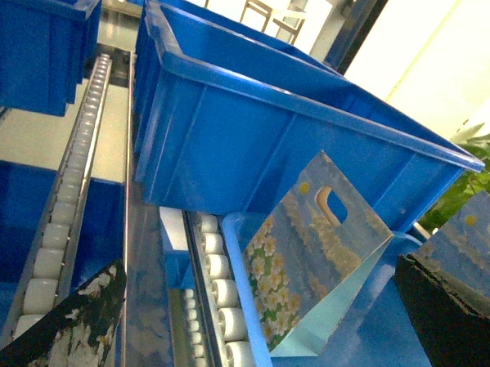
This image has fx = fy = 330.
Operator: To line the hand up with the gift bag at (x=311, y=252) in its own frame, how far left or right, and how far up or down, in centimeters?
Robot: right 5.7 cm, down 11.9 cm
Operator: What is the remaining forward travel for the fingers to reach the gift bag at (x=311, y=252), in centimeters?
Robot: 14.6 cm
